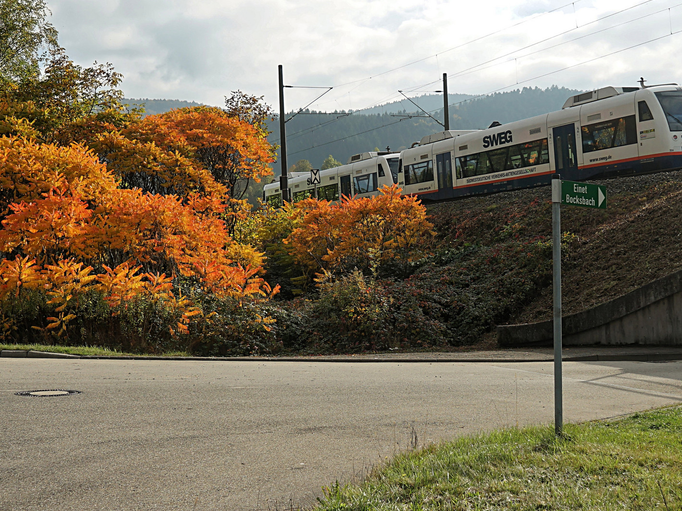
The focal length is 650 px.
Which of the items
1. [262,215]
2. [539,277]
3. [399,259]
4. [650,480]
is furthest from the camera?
[262,215]

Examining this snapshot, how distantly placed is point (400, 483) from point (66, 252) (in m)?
14.0

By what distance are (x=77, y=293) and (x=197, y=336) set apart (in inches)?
121

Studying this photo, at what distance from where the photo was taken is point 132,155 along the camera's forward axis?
24131mm

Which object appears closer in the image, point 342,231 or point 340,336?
point 340,336

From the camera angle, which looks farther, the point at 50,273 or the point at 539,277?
the point at 539,277

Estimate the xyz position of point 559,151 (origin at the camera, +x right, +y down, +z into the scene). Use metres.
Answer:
(8.30, -3.97, 25.31)

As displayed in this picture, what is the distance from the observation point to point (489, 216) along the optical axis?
80.4 ft

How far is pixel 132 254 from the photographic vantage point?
1713 centimetres

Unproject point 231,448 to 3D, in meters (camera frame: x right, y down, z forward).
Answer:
(-1.05, 1.85, 6.21)

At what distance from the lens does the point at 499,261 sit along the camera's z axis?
20.6m

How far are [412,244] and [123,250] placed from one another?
10557 millimetres

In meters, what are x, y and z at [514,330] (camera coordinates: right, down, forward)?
(4.27, 1.85, 16.31)

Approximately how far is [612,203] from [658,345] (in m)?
7.17

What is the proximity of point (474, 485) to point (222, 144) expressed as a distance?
23593 mm

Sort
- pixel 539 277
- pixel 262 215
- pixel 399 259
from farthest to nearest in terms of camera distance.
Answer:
pixel 262 215, pixel 399 259, pixel 539 277

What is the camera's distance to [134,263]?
16.8 meters

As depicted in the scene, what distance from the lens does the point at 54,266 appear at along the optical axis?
1555 cm

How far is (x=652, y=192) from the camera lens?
20.8 m

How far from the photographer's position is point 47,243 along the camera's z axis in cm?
1572

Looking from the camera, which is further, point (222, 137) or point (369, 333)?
point (222, 137)

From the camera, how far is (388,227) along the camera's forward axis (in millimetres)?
23331

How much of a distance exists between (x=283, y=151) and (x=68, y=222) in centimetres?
1611
